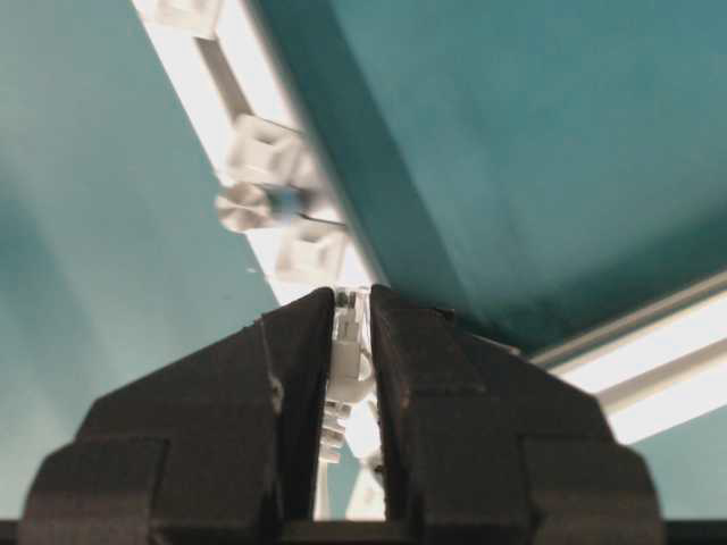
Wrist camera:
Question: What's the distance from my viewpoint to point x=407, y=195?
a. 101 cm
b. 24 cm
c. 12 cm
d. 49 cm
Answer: b.

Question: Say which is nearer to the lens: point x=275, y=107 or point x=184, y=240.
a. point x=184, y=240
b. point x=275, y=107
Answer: b.

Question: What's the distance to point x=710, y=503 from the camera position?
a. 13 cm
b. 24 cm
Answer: b.

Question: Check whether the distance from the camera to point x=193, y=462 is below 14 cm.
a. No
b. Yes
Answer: b.

